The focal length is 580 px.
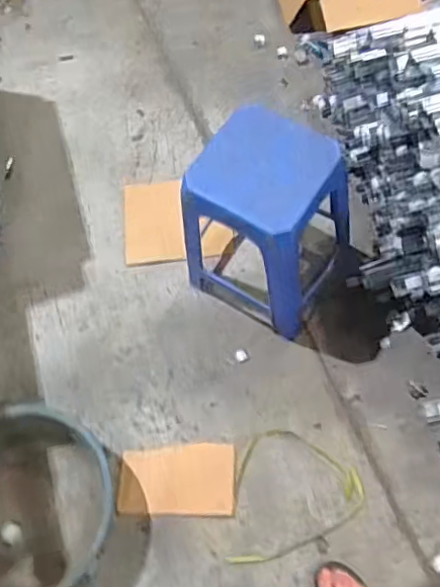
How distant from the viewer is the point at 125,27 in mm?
2068

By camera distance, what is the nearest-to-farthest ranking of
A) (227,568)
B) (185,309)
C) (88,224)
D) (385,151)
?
(227,568)
(385,151)
(185,309)
(88,224)

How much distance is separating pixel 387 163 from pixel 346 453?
681mm

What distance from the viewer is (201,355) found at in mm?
1444

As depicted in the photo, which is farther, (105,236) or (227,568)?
(105,236)

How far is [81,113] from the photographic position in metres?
1.89

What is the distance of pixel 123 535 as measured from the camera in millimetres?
1272

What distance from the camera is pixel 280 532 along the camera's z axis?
4.105ft

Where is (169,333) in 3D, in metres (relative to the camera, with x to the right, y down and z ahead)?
(-0.128, 0.102, 1.478)

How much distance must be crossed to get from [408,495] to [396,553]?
0.12m

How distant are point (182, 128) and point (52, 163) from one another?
0.41 meters

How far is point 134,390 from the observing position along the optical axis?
4.671ft

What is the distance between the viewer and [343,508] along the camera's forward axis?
4.122 ft

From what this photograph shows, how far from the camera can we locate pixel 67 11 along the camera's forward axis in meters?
2.16

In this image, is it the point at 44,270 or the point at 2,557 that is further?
the point at 44,270

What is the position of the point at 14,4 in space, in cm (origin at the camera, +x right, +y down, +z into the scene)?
(-77.2, -108.7, 221.6)

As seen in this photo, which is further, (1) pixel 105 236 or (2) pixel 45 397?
(1) pixel 105 236

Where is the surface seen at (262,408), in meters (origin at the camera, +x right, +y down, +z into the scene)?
(0.101, 0.271, 1.366)

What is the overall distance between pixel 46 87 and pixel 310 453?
1.47 metres

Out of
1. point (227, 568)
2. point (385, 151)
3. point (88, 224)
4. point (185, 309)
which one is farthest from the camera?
point (88, 224)

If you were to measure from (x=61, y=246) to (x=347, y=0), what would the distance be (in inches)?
53.27

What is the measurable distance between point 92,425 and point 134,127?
948 millimetres

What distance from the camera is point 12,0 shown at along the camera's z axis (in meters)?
2.23
